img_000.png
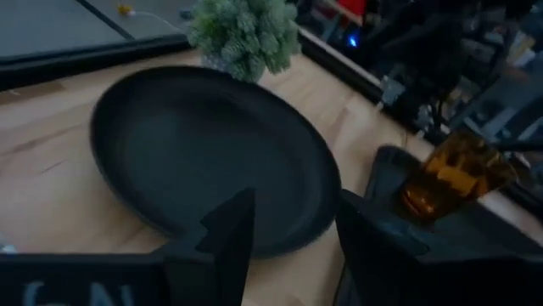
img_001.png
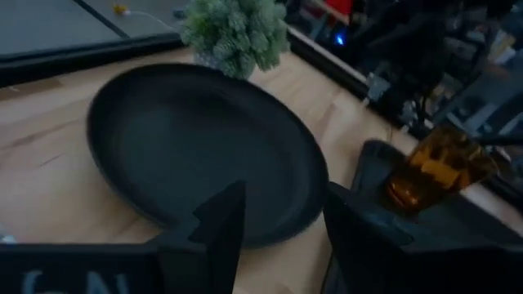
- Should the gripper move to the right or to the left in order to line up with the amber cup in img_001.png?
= right
